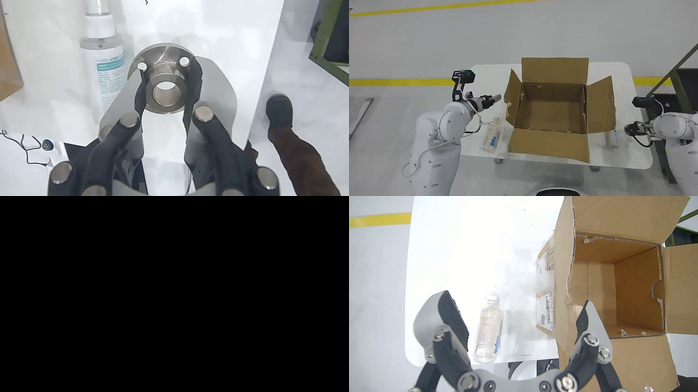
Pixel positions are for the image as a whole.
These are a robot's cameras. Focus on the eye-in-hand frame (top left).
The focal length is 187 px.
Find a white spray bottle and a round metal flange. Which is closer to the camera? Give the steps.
White spray bottle: pixel (104, 58), depth: about 16.9 cm
Round metal flange: pixel (163, 56), depth: about 12.0 cm
Comparison: 12.0 < 16.9
Closer: round metal flange
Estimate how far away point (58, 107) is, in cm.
25.4
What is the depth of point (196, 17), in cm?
17.0
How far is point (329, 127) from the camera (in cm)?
84.1
